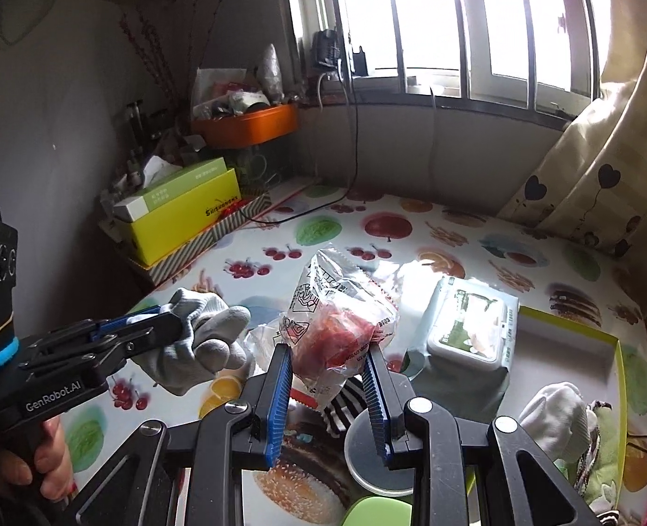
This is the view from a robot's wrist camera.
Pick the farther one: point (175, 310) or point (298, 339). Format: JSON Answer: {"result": "point (175, 310)"}
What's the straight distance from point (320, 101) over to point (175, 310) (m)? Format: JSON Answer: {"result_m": 0.635}
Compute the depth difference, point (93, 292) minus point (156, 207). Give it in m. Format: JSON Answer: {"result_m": 0.431}
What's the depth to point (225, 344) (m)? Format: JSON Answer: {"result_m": 0.159}
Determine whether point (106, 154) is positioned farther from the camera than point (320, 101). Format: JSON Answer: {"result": true}
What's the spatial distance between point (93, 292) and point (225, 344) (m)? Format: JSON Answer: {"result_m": 1.175}
